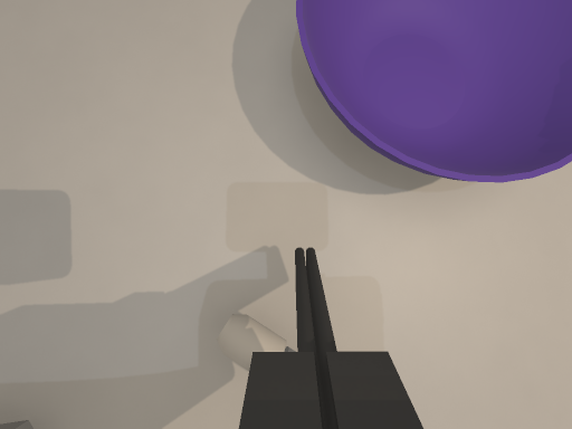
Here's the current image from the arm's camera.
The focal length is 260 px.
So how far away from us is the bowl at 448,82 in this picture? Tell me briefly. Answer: The depth at the bowl at 448,82 is 17.6 cm.
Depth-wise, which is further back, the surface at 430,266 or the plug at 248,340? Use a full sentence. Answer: Of the surface at 430,266 and the plug at 248,340, the one with the larger depth is the surface at 430,266.
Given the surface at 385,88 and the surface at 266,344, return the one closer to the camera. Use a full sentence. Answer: Of the two, the surface at 385,88 and the surface at 266,344, the one nearest the camera is the surface at 266,344.
